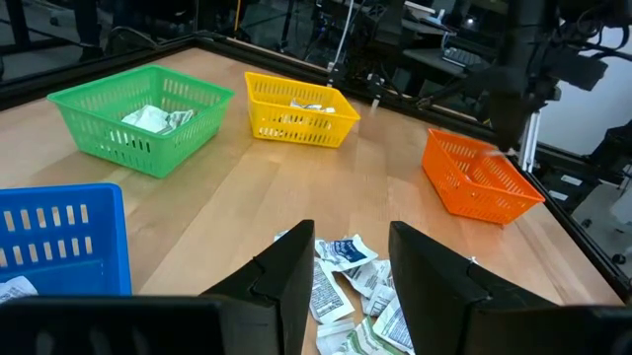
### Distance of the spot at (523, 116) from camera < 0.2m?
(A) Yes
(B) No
(B) No

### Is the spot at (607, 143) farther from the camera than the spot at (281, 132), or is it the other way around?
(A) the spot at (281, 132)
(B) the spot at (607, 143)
(B) the spot at (607, 143)

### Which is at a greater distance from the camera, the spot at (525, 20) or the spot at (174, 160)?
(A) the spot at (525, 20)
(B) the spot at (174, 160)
(A) the spot at (525, 20)

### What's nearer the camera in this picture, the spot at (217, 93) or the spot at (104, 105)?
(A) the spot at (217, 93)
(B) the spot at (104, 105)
(B) the spot at (104, 105)

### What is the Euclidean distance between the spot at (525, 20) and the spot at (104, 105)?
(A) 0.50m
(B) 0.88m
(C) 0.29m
(A) 0.50m

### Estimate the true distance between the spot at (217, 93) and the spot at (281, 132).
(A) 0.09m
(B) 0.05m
(A) 0.09m

